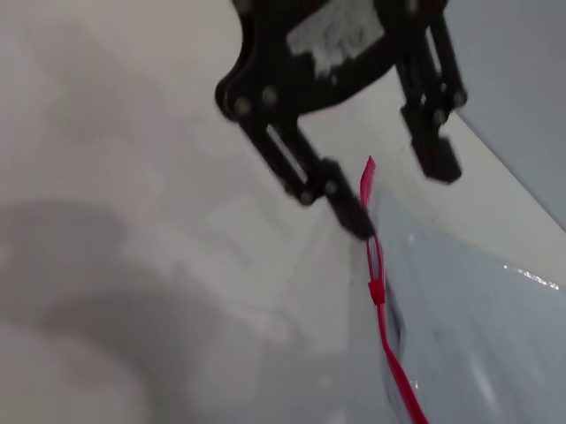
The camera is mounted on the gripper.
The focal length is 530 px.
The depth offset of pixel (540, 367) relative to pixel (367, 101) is -18.4 centimetres.
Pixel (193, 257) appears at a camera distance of 37.1 centimetres.
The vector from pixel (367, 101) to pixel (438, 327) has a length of 26.3 centimetres.
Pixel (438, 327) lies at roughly 37.1 centimetres from the camera.
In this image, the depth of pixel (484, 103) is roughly 54.1 centimetres.
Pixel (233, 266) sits 37.2 centimetres from the camera.
